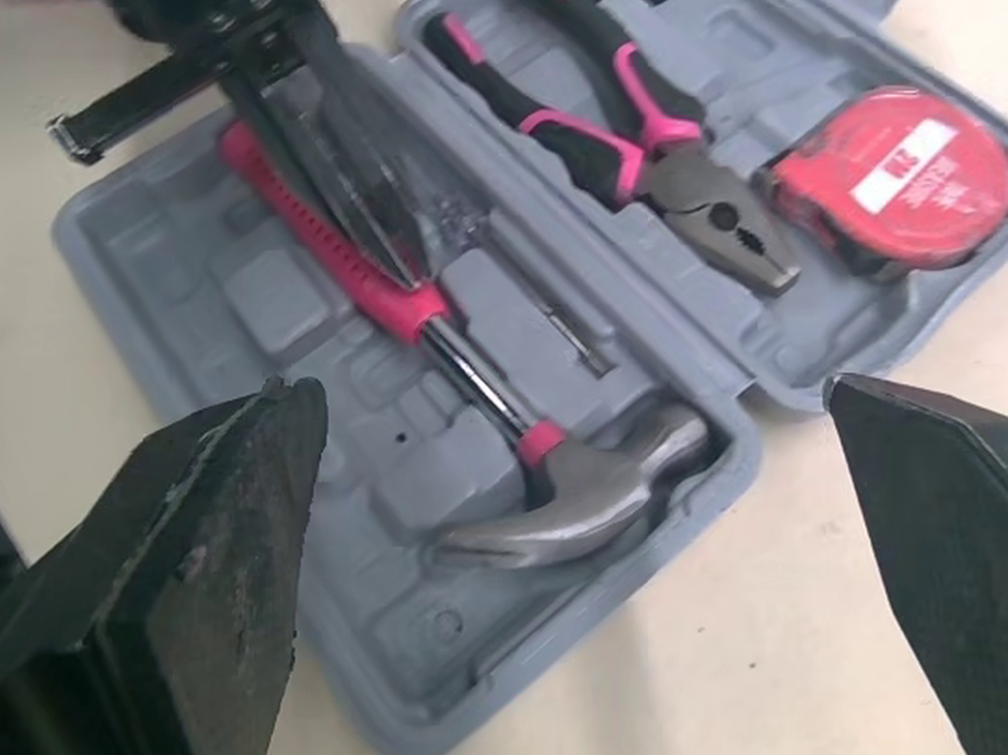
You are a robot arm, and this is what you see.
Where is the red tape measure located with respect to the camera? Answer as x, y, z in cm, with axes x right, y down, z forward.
(10.5, -4.5, 20.6)

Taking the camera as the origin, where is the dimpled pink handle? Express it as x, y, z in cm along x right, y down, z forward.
(-3.6, -0.8, 20.5)

